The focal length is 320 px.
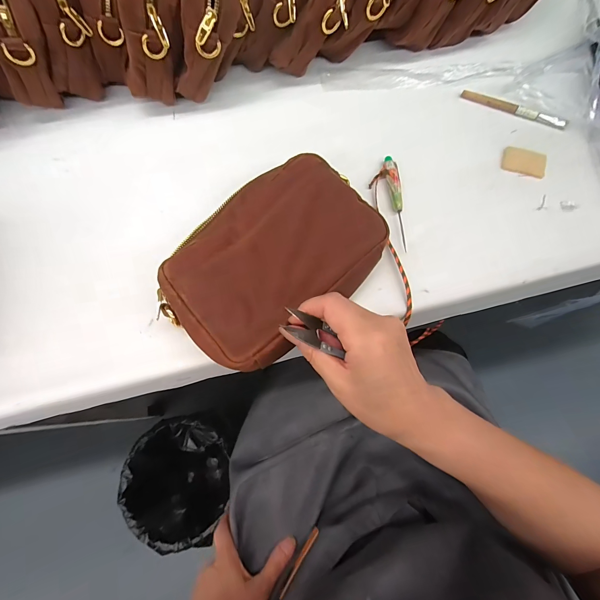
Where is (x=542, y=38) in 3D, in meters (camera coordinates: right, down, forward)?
(0.330, -0.356, 0.434)

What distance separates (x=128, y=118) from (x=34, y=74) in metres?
0.089

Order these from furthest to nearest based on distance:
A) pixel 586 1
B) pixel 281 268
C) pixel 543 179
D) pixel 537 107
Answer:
1. pixel 586 1
2. pixel 537 107
3. pixel 543 179
4. pixel 281 268

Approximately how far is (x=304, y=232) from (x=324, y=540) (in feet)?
1.019

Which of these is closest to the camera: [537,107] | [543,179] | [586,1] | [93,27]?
[93,27]

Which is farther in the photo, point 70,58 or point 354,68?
point 354,68

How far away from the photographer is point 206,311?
0.264m

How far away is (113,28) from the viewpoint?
321 mm

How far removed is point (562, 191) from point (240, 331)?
37.9 cm

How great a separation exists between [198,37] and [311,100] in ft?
0.462

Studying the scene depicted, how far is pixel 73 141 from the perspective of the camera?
0.371m

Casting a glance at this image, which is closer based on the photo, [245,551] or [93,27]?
[93,27]

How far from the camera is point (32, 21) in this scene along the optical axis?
0.298 meters

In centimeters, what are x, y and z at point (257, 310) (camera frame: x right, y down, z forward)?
(-3.6, 0.9, 27.1)

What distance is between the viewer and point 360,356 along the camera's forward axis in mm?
208

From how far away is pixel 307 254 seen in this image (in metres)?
0.275

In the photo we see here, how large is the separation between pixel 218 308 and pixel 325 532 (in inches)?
10.43

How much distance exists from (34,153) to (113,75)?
0.127 meters

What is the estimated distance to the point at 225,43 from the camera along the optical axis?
32.5cm

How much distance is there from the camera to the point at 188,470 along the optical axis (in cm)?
91.7

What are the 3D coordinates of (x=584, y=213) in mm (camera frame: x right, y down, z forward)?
(307, -93, 343)

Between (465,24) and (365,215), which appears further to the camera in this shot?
(465,24)

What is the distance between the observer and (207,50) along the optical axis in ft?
1.038
